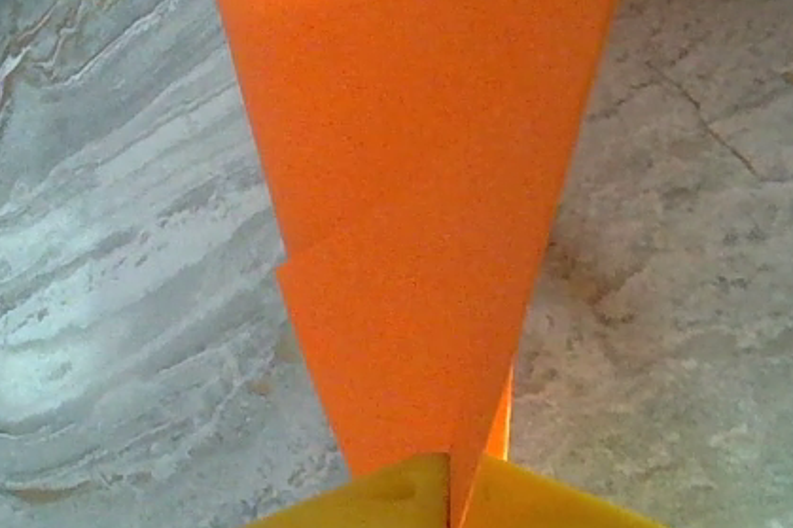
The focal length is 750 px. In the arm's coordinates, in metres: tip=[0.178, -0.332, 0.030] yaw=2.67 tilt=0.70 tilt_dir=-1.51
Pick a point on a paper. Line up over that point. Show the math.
Paper: at (419, 86)
Spot straight below the gripper: (485, 478)
Offset right in the image ≈ -0.008 m
Offset up in the image ≈ 0.058 m
Image right, in the arm's axes = (cos(yaw), sin(yaw)) = (cos(2.67), sin(2.67)) = (-0.891, 0.454)
Image up, in the arm's axes = (-sin(yaw), cos(yaw)) = (-0.454, -0.891)
Move = offset right × image right + offset up × image up = -0.008 × (-0.891, 0.454) + 0.058 × (-0.454, -0.891) = (-0.019, -0.055) m
New position = tip + move = (0.178, -0.332) + (-0.019, -0.055) = (0.159, -0.387) m
Length of the move = √((-0.019)² + (-0.055)²) = 0.058 m
Lined up to begin with (within 0.02 m)? 0.058 ≥ 0.02, so no
